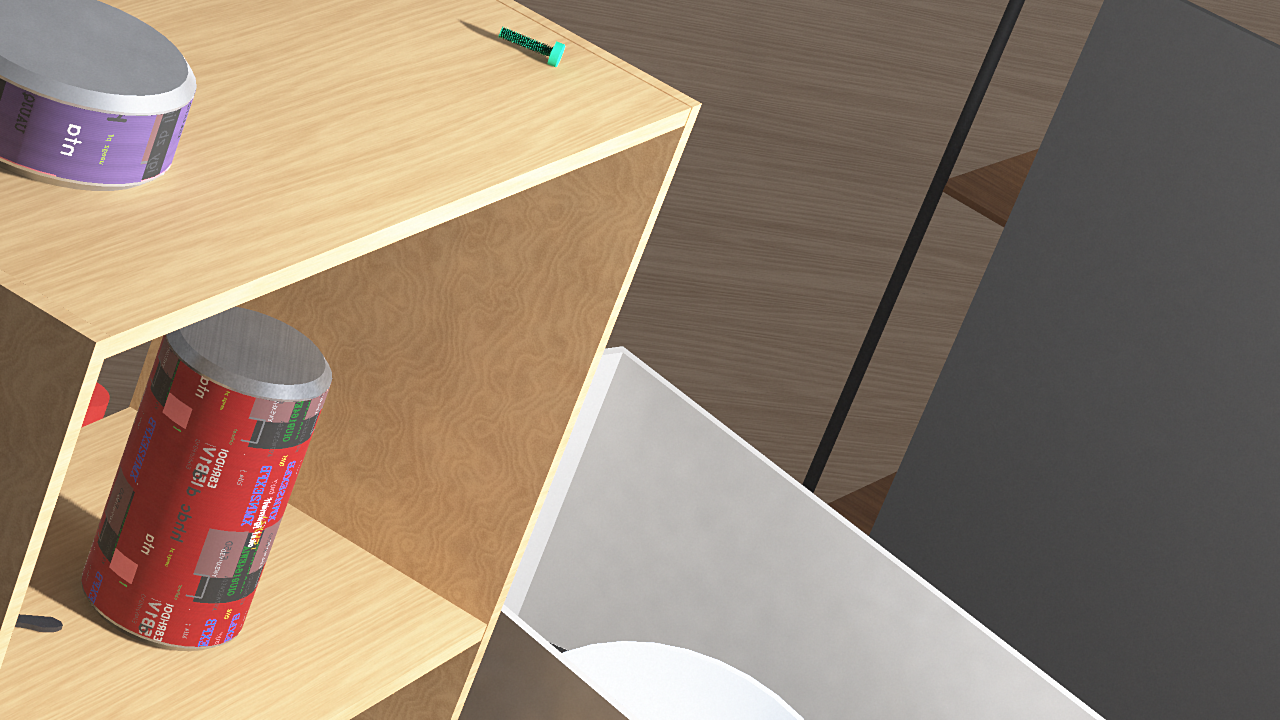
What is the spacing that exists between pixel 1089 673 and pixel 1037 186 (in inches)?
9.96

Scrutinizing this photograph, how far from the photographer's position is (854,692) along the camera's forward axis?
1873 millimetres

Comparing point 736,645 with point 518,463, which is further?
point 736,645

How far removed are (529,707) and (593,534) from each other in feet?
1.047

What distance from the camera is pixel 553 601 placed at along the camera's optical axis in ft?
6.564

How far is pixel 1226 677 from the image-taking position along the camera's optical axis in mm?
1913

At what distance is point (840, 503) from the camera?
10.345 feet

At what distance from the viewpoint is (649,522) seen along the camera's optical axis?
195.1 cm

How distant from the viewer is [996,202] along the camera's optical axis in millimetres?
2975

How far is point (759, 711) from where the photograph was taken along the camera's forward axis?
1832mm

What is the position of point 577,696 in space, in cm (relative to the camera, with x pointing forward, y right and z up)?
(164.6, -2.7, -14.4)

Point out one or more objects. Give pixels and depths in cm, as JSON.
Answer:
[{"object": "bolt", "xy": [534, 45], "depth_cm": 147.3}]

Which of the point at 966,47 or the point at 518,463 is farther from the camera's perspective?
the point at 966,47

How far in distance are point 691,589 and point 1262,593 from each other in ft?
0.934

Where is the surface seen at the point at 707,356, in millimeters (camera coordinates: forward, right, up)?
(4913, 86, 4)

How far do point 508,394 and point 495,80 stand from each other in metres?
0.166

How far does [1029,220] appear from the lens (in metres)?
1.888
